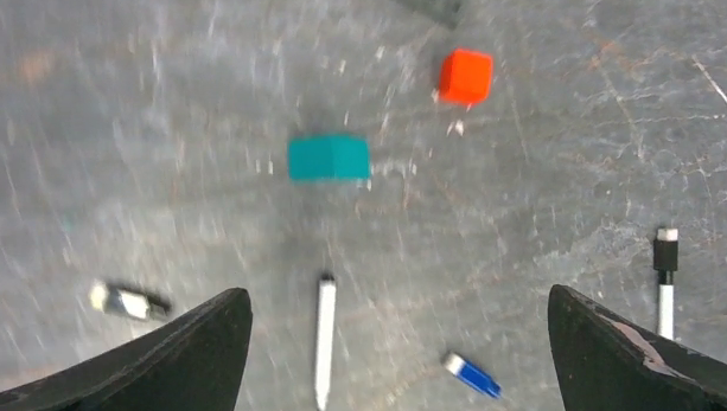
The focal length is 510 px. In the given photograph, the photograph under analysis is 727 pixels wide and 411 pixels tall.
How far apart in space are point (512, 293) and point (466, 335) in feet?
0.14

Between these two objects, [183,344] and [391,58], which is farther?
[391,58]

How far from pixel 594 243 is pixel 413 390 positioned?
165 millimetres

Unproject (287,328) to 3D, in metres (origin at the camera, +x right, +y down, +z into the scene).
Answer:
(-0.046, 0.075, 0.313)

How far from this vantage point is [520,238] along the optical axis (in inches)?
13.52

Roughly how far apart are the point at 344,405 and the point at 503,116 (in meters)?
0.22

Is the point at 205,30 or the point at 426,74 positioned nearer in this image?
the point at 205,30

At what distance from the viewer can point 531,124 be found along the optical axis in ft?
1.14

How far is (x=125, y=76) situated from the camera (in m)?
0.30

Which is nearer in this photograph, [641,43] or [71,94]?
[71,94]

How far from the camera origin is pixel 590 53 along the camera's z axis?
0.36 meters

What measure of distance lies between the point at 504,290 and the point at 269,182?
6.67 inches

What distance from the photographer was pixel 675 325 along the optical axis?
365mm

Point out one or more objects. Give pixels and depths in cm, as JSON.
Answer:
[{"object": "black cap", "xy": [131, 301], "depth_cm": 29.2}, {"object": "blue cap", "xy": [472, 374], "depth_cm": 32.2}]

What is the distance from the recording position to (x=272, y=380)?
31.0 cm

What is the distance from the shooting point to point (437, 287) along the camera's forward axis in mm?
331

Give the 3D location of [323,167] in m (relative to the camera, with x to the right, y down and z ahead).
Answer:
(-0.023, -0.022, 0.310)

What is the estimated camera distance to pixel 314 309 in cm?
31.6
